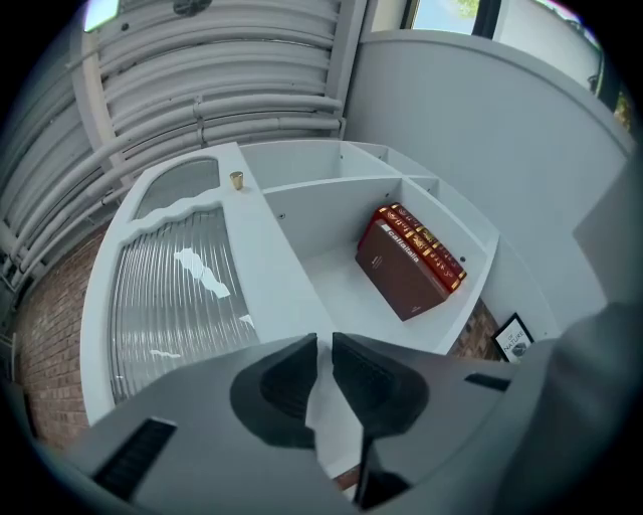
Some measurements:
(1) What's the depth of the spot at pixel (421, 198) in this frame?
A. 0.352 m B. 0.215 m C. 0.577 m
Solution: A
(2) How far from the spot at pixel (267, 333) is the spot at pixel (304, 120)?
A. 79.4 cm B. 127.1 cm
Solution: B
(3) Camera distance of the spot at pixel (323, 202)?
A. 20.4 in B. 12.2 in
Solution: B
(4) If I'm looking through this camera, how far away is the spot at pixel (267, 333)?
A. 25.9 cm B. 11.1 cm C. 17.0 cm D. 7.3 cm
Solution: B
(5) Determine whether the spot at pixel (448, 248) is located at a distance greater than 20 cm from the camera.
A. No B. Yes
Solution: B
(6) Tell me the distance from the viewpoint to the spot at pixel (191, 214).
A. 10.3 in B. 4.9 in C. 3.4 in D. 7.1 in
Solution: D
